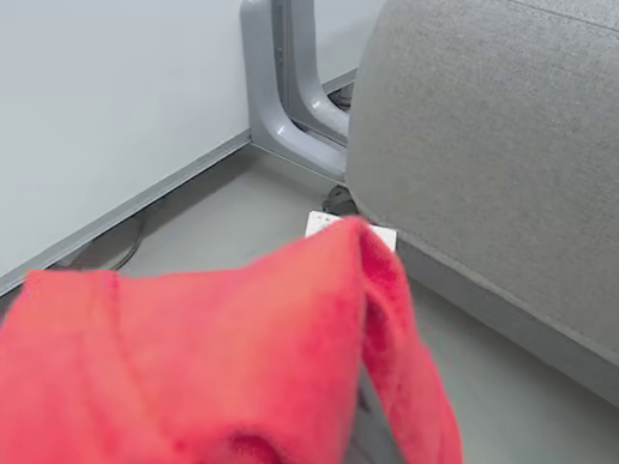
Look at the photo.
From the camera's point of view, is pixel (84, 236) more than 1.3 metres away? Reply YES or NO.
NO.
